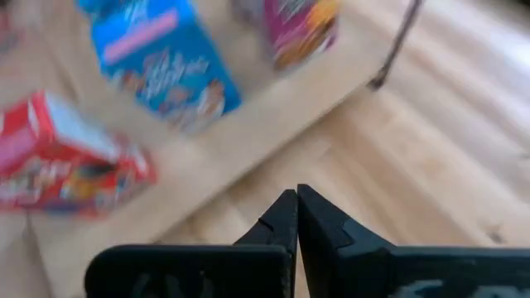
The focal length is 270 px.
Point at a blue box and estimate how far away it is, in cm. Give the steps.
Location: (161, 61)
Edge pixels: (122, 88), (210, 40)
Size in pixels = sqrt((210 - 122)^2 + (88 - 40)^2) = 100 px
Real size: about 7.3 cm
Depth = focal length * real size / size in pixels = 270 * 7.3 / 100 = 19.7 cm
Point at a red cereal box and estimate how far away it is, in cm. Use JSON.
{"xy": [74, 169], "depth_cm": 19.5}
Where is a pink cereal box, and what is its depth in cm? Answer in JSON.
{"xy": [295, 21], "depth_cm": 23.1}
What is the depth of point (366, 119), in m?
0.309
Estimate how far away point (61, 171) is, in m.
0.190
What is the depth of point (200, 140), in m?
0.283
